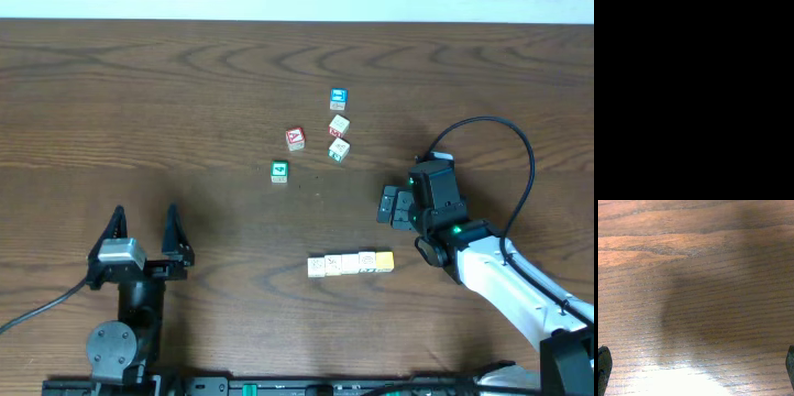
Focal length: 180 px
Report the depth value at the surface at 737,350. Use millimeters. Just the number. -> 141
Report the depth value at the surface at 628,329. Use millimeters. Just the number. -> 153
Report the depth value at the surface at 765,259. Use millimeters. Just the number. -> 149
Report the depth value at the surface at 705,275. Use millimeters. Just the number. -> 153
